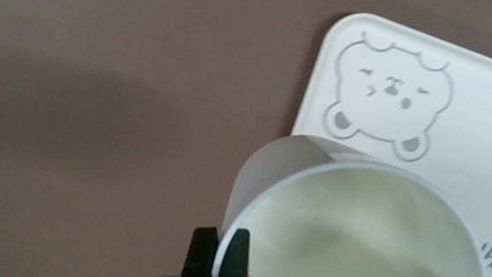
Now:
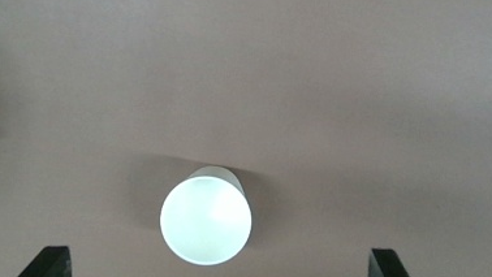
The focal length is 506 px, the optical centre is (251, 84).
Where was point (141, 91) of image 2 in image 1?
out of view
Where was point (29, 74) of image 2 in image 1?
out of view
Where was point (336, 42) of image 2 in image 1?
[9, 24]
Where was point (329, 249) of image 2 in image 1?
out of view
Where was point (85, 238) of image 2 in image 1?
out of view
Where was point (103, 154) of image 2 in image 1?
out of view
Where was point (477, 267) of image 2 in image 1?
out of view
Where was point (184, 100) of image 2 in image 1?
out of view
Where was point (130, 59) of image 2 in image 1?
out of view
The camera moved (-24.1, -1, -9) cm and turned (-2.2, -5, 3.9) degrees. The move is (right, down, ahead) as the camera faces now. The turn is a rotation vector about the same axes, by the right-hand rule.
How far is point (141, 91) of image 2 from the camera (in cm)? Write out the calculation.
In image 1: out of view, so can't triangulate
Depth by eye: about 49.9 cm
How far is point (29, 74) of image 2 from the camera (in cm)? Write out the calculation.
In image 1: out of view, so can't triangulate
Depth by eye: about 49.7 cm
